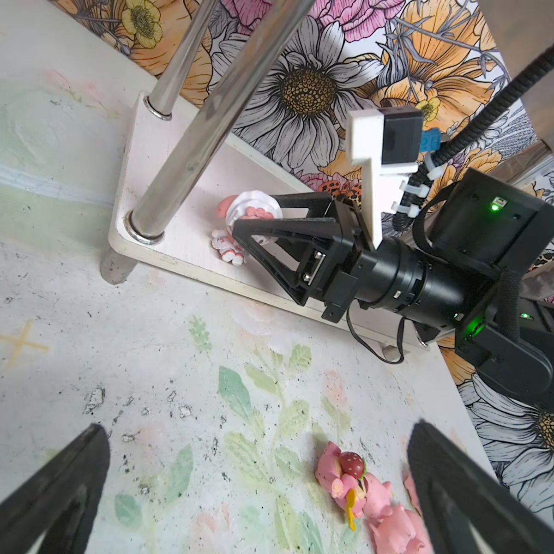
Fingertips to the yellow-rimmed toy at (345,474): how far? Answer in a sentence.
Measured at the fingertips, my distance to the yellow-rimmed toy at (345,474) is 0.251 metres.
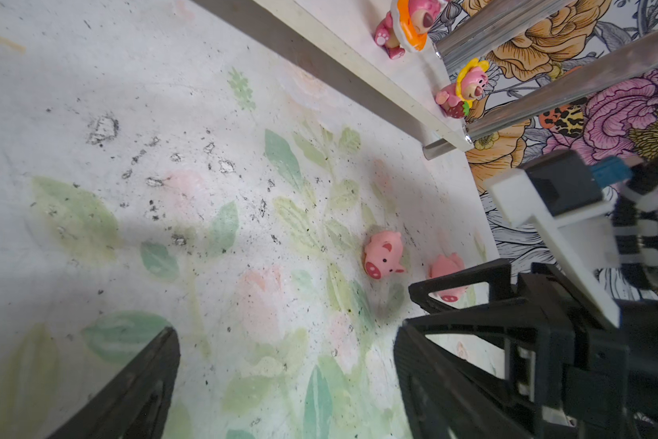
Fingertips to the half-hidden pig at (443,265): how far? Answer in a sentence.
Measured at the fingertips, my distance to the half-hidden pig at (443,265) is 0.301 metres.
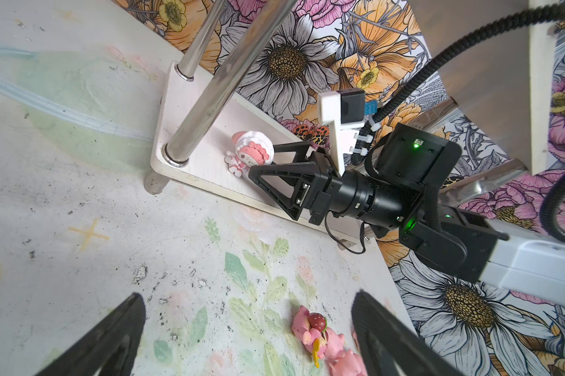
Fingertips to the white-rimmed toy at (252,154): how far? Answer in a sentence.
Measured at the fingertips, my distance to the white-rimmed toy at (252,154) is 0.189 metres.
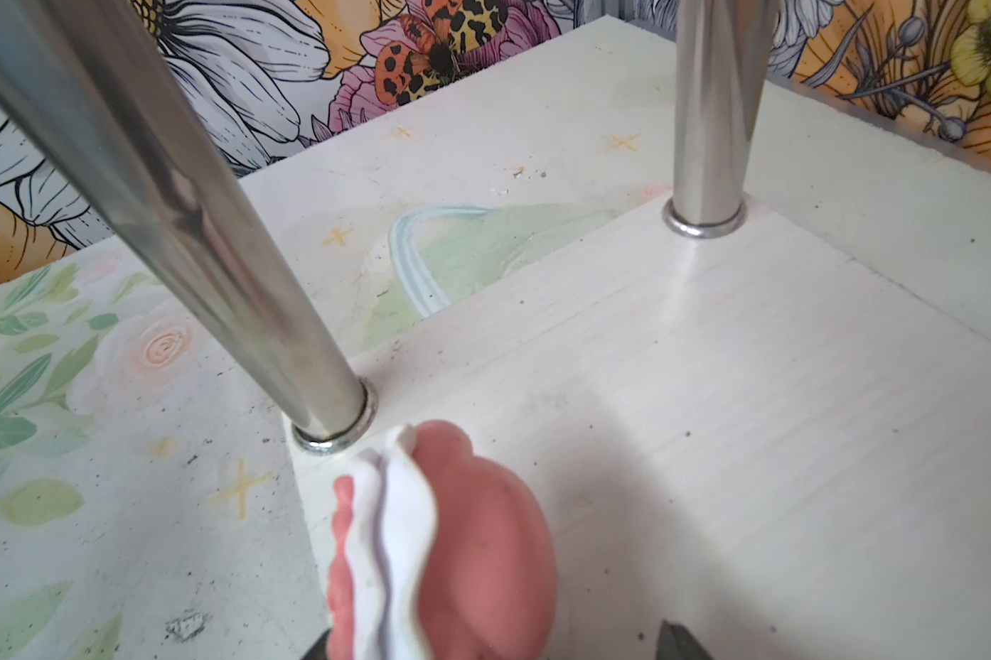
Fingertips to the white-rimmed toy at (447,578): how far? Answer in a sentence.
Measured at the fingertips, my distance to the white-rimmed toy at (447,578) is 0.034 metres.
